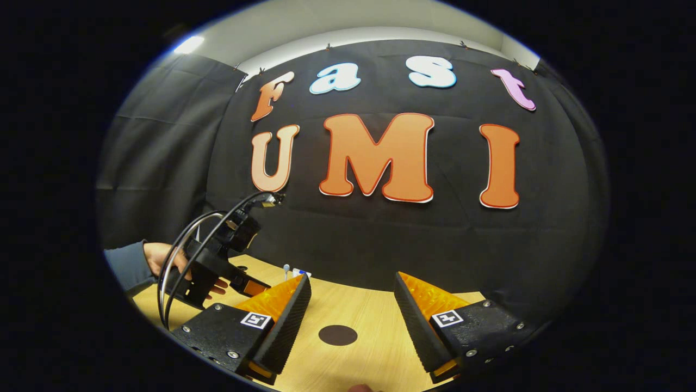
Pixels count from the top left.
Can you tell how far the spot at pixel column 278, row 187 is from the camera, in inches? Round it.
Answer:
That's 25 inches.
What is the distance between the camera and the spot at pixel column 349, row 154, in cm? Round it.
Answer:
I'd estimate 52 centimeters.
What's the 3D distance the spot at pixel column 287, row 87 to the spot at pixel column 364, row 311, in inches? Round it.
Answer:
It comes to 42 inches.
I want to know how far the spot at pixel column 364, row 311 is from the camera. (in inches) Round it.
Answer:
16 inches from the camera.
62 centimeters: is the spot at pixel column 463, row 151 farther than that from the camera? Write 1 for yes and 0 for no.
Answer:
0
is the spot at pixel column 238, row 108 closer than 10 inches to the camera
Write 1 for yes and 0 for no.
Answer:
0
